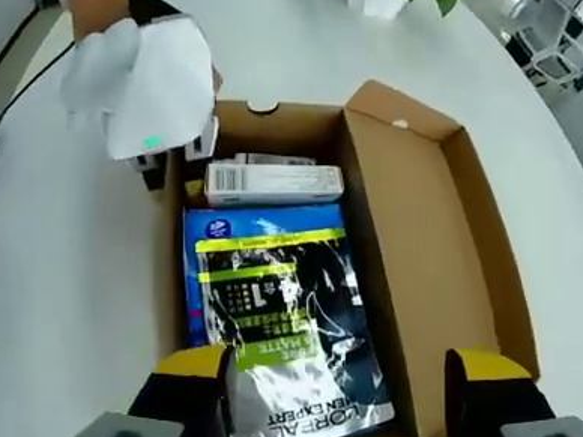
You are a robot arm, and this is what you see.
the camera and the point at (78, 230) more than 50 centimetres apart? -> No.
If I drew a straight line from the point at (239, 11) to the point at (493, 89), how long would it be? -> Approximately 56.3 centimetres.
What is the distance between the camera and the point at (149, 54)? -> Approximately 13.0 centimetres.
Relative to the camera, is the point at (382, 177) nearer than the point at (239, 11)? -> Yes.
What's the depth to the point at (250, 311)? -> Approximately 21.8 centimetres.
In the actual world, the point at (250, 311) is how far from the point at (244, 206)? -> Approximately 9.1 centimetres.
